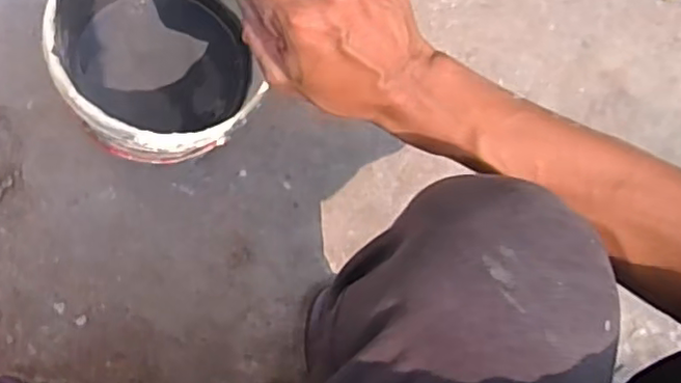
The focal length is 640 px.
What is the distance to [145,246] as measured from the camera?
2.038 feet

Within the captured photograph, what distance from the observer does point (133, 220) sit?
0.62 m

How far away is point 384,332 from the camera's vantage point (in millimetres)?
310

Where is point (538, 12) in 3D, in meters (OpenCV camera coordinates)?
(0.209, -0.197, 0.763)

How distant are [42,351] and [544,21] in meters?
0.64

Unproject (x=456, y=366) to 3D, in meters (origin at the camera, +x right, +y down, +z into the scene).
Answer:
(0.047, 0.076, 0.291)

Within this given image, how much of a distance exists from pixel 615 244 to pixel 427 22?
0.40m

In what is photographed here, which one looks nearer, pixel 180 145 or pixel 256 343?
pixel 180 145

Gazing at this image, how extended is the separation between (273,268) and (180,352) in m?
0.13

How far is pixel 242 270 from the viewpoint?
0.65 m

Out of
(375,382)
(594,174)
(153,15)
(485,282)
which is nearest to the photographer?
(485,282)

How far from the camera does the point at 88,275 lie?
1.982 ft

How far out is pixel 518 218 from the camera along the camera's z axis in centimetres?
29.5

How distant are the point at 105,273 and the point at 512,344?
0.45 m

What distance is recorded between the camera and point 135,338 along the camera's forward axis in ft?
2.00

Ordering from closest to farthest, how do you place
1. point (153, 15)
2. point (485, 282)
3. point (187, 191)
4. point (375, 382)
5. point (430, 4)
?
1. point (485, 282)
2. point (375, 382)
3. point (153, 15)
4. point (187, 191)
5. point (430, 4)

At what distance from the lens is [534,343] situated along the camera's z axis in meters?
0.28

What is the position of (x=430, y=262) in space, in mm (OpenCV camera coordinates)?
(36, 31, 292)

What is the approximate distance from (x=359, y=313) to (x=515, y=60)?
49.4 cm

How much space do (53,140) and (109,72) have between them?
0.10 meters

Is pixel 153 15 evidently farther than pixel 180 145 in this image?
Yes

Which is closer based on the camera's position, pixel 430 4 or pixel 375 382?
pixel 375 382

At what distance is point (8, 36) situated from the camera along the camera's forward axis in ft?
1.95
